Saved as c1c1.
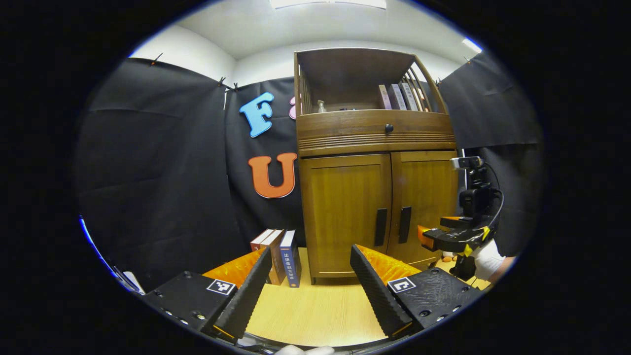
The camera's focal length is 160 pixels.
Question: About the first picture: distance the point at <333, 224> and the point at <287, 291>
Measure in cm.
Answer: Approx. 43.1 cm

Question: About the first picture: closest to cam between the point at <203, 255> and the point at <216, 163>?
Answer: The point at <203, 255>

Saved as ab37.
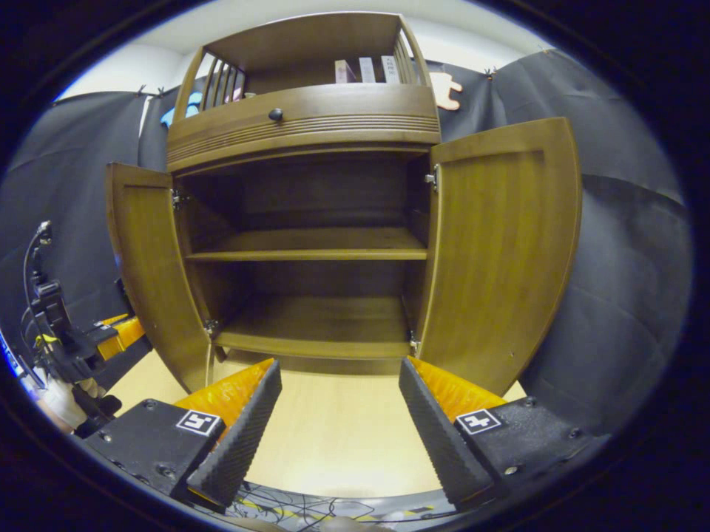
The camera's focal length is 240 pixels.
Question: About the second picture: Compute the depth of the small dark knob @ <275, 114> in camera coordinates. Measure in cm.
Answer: Approx. 32.9 cm

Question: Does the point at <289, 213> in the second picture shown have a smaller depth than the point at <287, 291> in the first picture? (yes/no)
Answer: No

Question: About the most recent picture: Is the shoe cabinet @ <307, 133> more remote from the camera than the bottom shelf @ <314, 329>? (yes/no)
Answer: No

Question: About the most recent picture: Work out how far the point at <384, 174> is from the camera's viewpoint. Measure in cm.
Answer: Approx. 72.9 cm

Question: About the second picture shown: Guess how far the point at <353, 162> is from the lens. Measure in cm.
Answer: Approx. 71.5 cm

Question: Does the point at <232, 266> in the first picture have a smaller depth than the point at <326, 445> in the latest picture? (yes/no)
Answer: Yes

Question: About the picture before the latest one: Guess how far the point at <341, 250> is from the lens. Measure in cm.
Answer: Approx. 48.2 cm

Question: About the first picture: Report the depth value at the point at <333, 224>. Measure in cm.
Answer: Approx. 47.0 cm

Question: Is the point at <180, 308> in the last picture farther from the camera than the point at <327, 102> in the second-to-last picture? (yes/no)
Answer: No

